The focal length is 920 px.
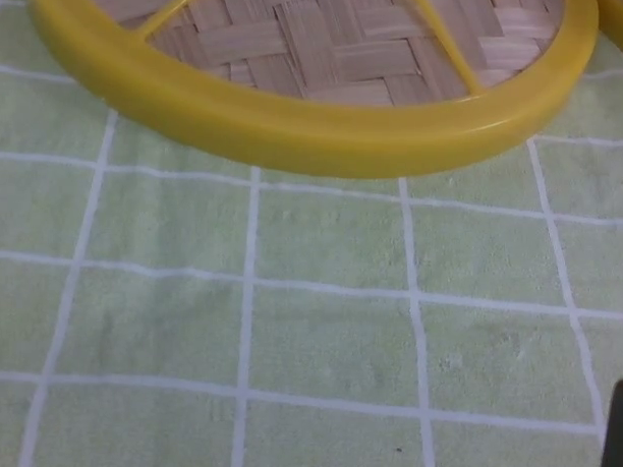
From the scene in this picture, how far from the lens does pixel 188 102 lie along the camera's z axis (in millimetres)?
282

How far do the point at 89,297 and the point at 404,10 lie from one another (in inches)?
5.89

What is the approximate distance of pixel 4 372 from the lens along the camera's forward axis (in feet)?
0.741

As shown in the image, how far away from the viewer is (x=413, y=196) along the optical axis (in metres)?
0.291

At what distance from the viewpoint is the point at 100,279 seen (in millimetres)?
250

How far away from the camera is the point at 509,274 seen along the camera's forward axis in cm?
27.5

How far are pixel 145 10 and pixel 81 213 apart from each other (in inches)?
3.02

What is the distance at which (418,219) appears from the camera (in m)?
0.285

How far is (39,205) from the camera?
264mm

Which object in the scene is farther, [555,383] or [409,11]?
[409,11]

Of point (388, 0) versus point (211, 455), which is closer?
point (211, 455)

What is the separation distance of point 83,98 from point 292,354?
0.116 metres

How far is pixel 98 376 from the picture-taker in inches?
9.03

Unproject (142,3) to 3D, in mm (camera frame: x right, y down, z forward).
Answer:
(-56, -76, 302)

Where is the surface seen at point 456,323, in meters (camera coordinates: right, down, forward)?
(0.041, 0.025, 0.259)

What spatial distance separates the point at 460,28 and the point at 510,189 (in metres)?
0.062

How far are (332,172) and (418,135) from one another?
0.030 meters

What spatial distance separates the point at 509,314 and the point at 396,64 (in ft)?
0.307

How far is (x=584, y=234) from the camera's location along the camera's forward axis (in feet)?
0.959

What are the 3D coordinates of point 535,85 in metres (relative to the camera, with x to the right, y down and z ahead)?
(0.078, -0.051, 0.317)

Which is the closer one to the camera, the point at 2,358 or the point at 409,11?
the point at 2,358
